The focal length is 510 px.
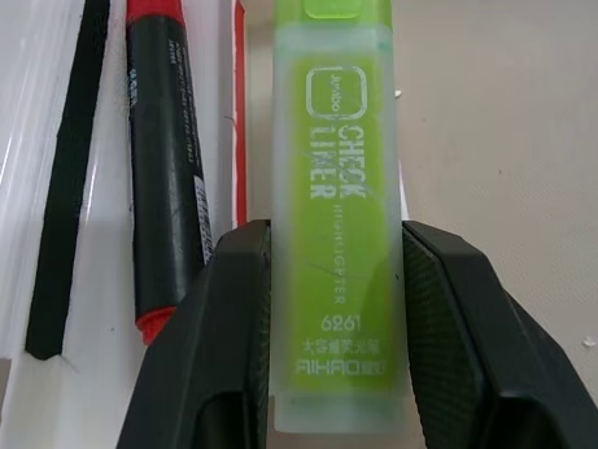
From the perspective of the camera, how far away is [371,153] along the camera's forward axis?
0.295 feet

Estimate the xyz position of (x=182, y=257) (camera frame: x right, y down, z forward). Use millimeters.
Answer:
(-28, 8, 124)

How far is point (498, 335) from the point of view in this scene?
0.206 feet

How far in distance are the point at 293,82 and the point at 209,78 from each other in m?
0.073

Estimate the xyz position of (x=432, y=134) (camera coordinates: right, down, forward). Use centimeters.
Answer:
(4.2, -2.8, 16.0)

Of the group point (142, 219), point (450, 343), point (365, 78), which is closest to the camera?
point (450, 343)

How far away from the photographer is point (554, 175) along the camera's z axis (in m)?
0.150

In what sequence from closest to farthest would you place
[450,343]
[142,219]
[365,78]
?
[450,343] < [365,78] < [142,219]

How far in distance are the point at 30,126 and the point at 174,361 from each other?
0.111 metres

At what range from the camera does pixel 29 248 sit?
0.434 feet

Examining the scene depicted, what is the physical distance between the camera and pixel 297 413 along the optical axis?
0.284 ft

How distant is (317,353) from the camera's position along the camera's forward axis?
8.5cm

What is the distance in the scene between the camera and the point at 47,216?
137 millimetres

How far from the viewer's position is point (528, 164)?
0.152 m

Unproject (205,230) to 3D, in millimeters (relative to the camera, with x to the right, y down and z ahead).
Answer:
(-24, 1, 132)

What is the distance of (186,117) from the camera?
0.142 metres

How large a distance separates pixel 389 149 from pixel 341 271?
2.4 cm

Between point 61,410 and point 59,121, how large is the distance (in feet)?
0.258

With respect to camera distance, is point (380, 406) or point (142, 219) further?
point (142, 219)

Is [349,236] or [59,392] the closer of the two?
[349,236]

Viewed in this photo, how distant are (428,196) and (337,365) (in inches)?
3.16
